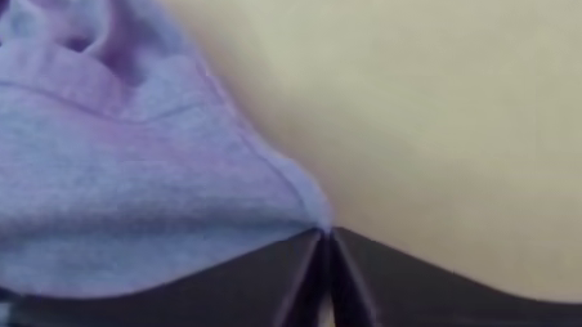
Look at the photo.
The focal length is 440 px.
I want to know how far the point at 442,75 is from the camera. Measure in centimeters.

Approx. 18.4 centimeters.

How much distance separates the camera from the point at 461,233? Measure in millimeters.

Approx. 170 millimeters.

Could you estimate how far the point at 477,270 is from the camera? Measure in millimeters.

Approx. 166 millimeters.

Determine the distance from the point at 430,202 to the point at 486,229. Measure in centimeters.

Approx. 2.6 centimeters.

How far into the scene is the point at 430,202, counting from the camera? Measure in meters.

Approx. 0.175 meters.

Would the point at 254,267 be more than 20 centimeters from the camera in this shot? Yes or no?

No.

